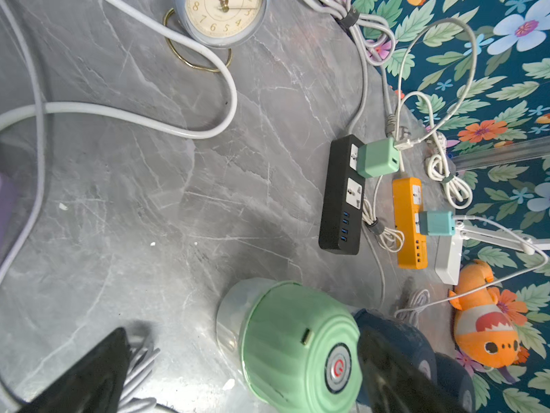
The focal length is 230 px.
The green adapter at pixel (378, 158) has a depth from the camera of 30.7 cm.
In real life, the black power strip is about 15.9 cm long.
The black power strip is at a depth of 29.9 cm.
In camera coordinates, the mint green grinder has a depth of 15.4 cm.
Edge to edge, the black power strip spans 5.4 cm.
